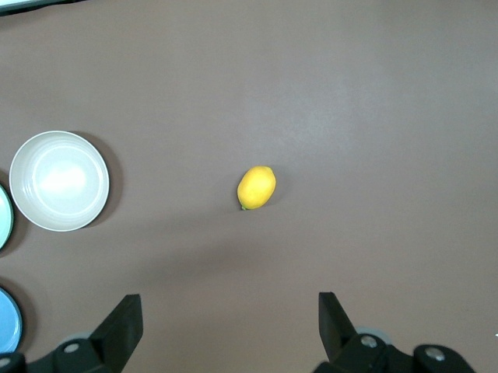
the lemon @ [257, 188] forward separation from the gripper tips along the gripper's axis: 38.2 cm
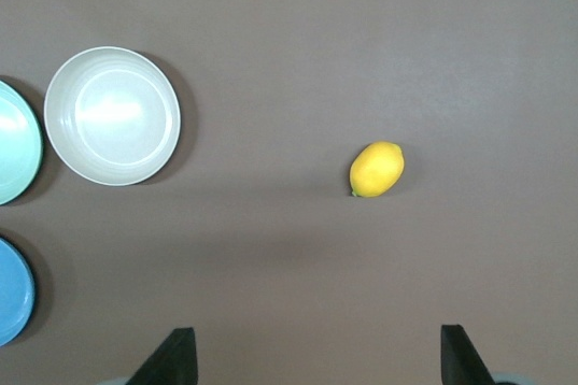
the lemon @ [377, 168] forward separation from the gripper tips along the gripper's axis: 40.2 cm
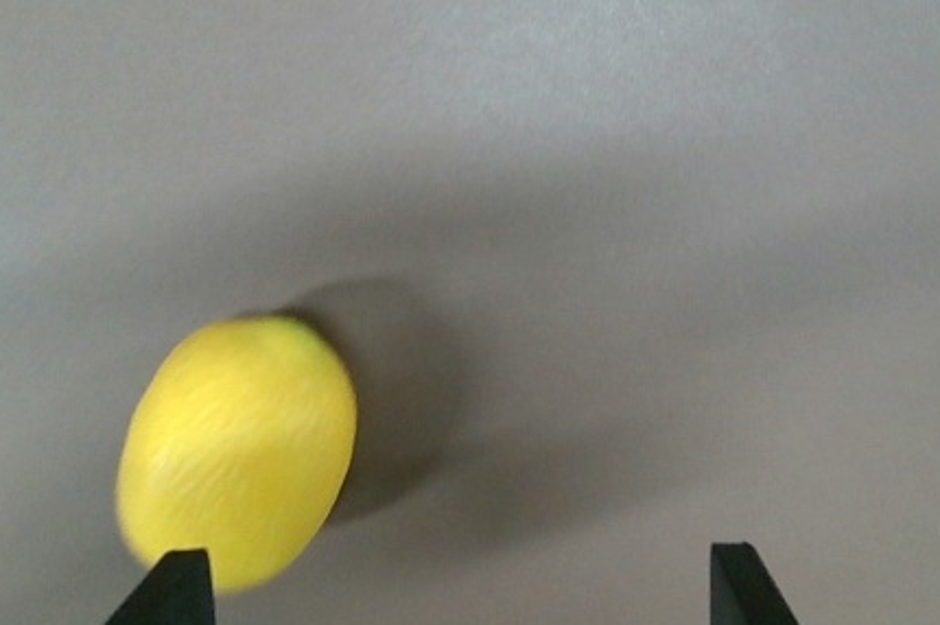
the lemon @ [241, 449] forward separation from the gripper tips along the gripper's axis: 6.1 cm
